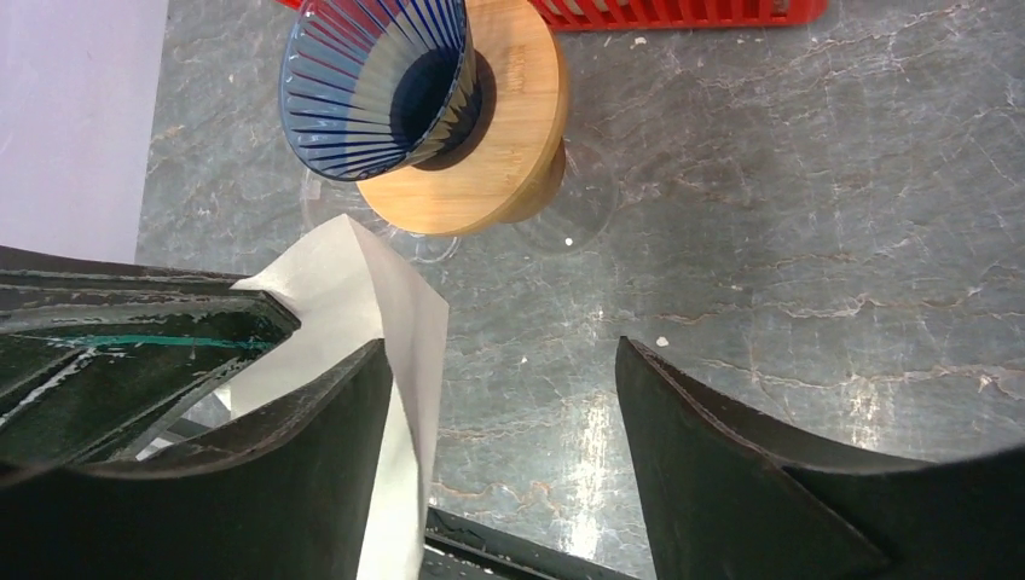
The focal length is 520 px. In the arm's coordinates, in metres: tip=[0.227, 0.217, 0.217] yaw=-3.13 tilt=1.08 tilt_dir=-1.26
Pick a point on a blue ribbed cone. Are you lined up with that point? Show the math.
Blue ribbed cone: pixel (378, 67)
Spot straight below the gripper: (663, 351)
Error right in the picture ≈ -0.090 m
Error up in the picture ≈ 0.135 m
Picture right, in the arm's axes = (cos(yaw), sin(yaw)) = (cos(-3.13), sin(-3.13)) = (-1.000, -0.012)
Picture up, in the arm's axes = (-sin(yaw), cos(yaw)) = (0.012, -1.000)
Move = error right · picture right + error up · picture up = -0.090 · (-1.000, -0.012) + 0.135 · (0.012, -1.000) = (0.092, -0.134) m
Goal = tip + move = (0.227, 0.217) + (0.092, -0.134) = (0.319, 0.083) m
Distance to move = √(0.092² + (-0.134)²) = 0.163 m
Lined up (within 0.02 m)? 0.163 ≥ 0.02, so no
